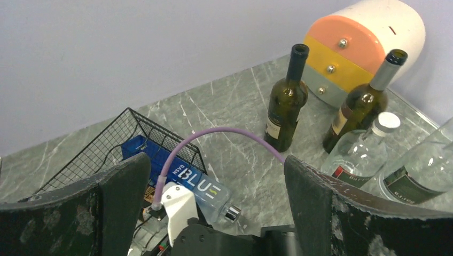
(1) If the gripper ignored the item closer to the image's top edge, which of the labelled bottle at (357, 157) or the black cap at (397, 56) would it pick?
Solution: the labelled bottle
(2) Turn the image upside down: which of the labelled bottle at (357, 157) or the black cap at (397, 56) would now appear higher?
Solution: the labelled bottle
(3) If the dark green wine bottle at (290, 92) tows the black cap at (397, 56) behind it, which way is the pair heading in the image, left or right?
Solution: left
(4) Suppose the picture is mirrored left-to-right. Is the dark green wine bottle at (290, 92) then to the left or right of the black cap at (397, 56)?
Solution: right
